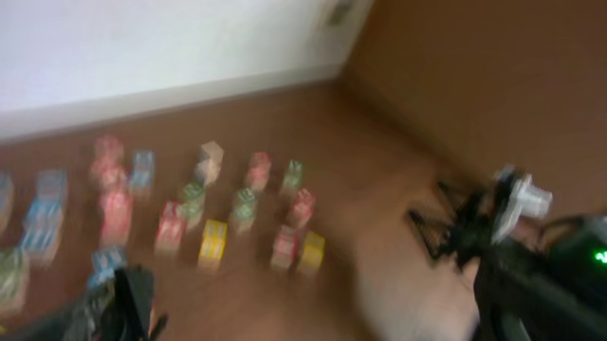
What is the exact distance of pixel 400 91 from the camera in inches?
39.62

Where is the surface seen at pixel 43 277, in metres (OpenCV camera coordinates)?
(-0.311, 0.127, 0.364)

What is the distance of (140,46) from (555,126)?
3.184 feet

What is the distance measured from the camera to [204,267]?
17.33 inches

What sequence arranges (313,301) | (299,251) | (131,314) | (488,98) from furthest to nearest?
(488,98), (299,251), (313,301), (131,314)

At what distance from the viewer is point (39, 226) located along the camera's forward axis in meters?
0.390

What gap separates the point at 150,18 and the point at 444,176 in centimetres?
78.5

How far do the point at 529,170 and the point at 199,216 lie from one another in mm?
869

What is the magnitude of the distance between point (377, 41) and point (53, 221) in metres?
0.967

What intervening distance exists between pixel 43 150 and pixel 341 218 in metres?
0.518

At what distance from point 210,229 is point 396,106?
0.793 m

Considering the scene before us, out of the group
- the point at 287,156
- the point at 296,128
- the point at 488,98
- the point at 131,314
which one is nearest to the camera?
the point at 131,314

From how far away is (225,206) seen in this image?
1.730ft

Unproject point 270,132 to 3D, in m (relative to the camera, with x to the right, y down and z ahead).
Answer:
(-0.077, -0.091, 0.721)

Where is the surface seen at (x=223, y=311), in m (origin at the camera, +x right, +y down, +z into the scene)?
(-0.107, 0.187, 0.408)

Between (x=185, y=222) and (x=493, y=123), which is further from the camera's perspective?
(x=493, y=123)

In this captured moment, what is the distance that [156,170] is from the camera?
52.9cm

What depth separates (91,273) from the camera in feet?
1.260

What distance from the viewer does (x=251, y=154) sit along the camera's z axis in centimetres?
64.2

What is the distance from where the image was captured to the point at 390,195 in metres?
0.709

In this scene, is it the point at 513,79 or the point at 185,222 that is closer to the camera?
the point at 185,222

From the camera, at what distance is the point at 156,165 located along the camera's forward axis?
1.768 ft

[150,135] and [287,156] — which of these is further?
[287,156]
